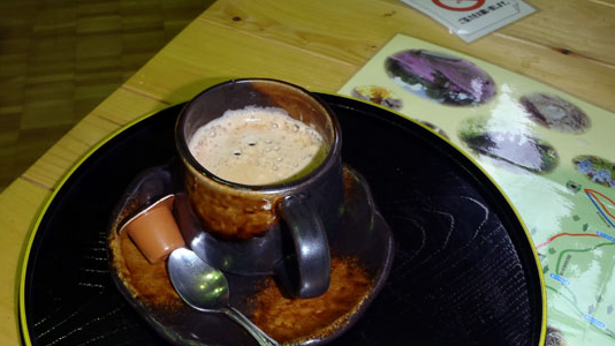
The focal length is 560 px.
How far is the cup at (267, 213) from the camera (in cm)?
29.2
